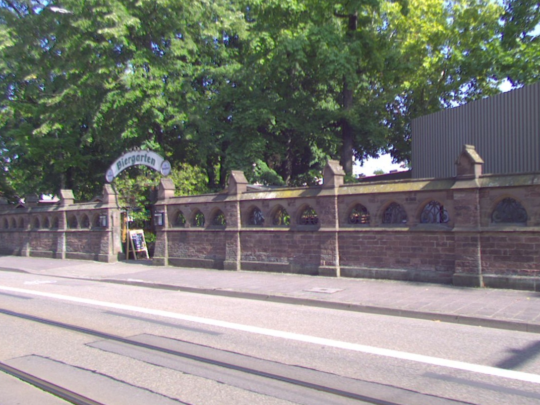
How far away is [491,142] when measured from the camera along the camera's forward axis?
12569 millimetres

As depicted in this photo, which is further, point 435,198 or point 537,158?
point 537,158

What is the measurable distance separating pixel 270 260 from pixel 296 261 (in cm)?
95

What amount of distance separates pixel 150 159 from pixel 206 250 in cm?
422

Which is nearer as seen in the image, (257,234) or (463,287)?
(463,287)

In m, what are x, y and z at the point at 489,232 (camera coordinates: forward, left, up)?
(9.54, -4.37, -0.57)

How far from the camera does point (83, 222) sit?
20940 millimetres

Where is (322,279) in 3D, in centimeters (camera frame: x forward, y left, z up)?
(1167, -127, -179)

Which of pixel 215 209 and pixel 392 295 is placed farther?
pixel 215 209

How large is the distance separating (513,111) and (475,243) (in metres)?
4.24

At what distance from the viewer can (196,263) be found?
51.2 feet

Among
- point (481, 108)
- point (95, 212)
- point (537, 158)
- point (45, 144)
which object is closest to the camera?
point (537, 158)

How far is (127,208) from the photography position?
20.0m

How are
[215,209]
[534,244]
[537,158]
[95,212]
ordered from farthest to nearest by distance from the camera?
[95,212] > [215,209] > [537,158] > [534,244]

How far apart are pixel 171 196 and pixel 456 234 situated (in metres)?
9.95

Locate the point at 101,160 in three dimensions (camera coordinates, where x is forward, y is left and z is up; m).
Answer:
(32.36, 10.60, 2.55)

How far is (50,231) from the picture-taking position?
2245cm

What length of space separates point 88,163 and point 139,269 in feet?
57.5

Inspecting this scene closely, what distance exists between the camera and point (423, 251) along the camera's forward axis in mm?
10499

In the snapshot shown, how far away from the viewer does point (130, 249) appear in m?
19.3

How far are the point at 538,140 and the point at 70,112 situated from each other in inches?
905

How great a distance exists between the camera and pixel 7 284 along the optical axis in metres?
14.0

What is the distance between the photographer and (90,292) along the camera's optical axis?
11391 mm
